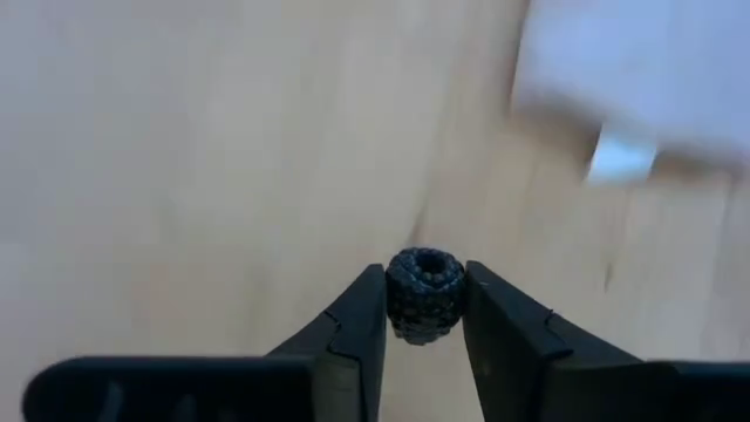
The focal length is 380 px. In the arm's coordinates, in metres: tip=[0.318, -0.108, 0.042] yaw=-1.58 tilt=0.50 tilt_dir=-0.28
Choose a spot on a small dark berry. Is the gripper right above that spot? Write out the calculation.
Small dark berry: at (424, 291)
Where the gripper would land: (413, 280)
Gap right in the image ≈ 0.000 m
Gap up in the image ≈ -0.002 m
Image right, in the arm's axes = (cos(yaw), sin(yaw)) = (cos(-1.58), sin(-1.58)) = (-0.009, -1.000)
Image up, in the arm's axes = (-sin(yaw), cos(yaw)) = (1.000, -0.009)
Move = gap right × image right + gap up × image up = 0.000 × (-0.009, -1.000) + (-0.002) × (1.000, -0.009) = (-0.002, 0.000) m
Target = tip + move = (0.318, -0.108) + (-0.002, 0.000) = (0.316, -0.108) m
Length of the move = √((-0.002)² + 0.000²) = 0.002 m
Lined up (within 0.02 m)? 0.002 < 0.02, so yes
